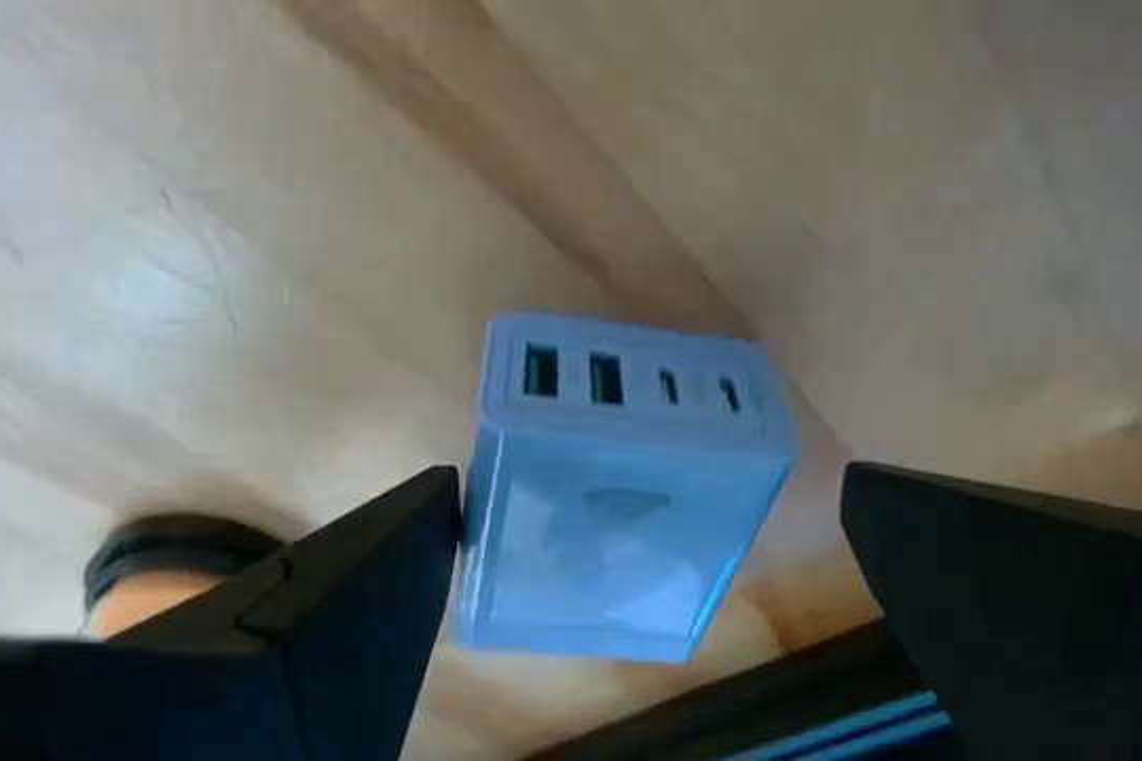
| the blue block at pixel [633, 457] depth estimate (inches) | 3.5 |
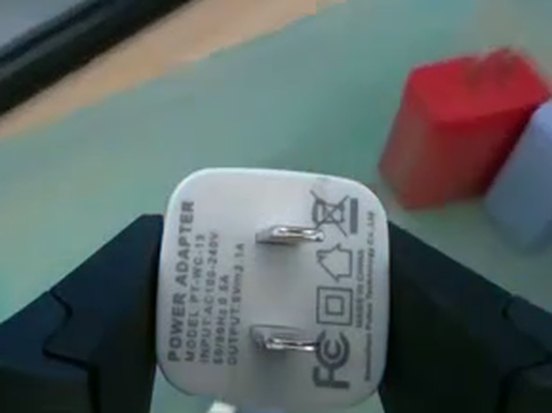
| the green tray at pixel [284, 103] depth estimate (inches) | 11.1 |
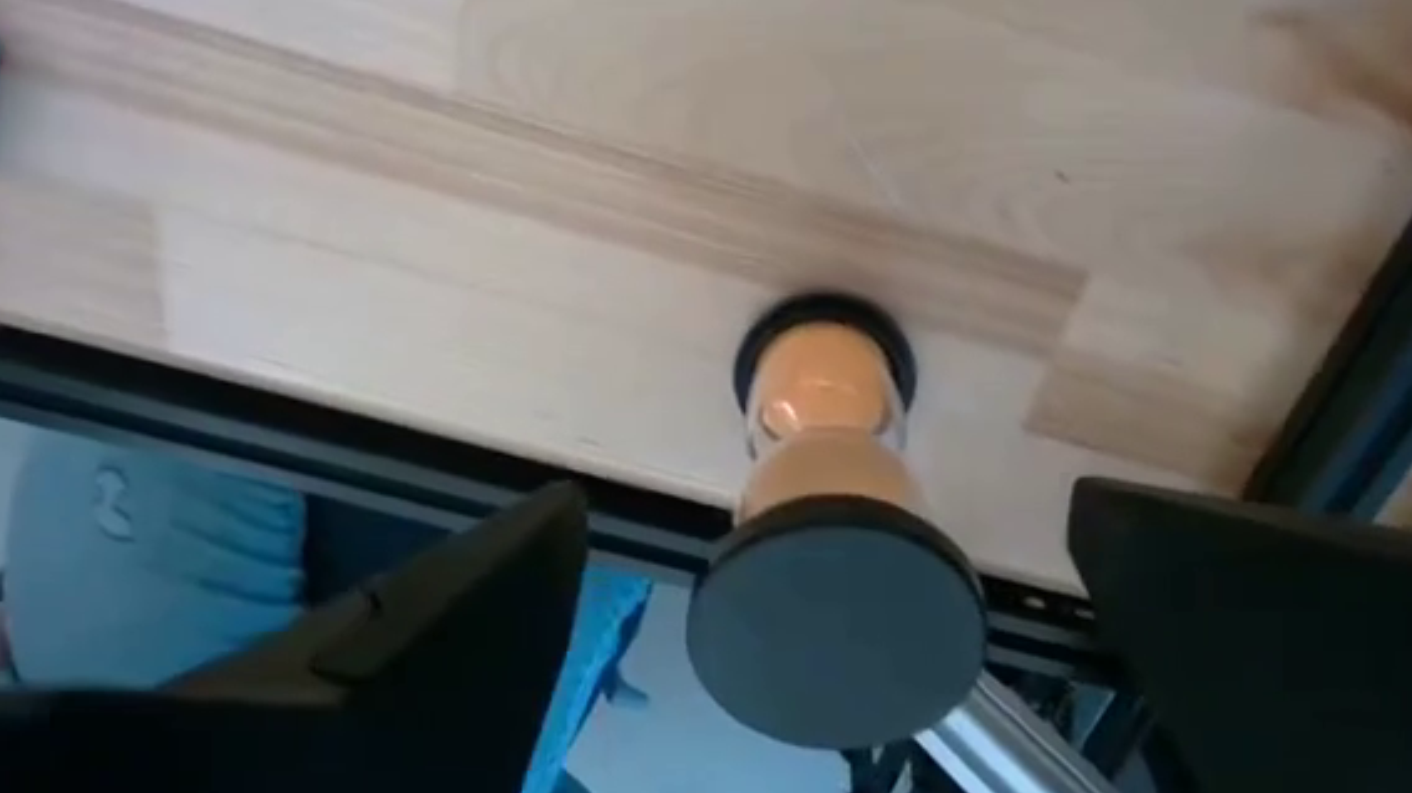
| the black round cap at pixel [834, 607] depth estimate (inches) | 4.7 |
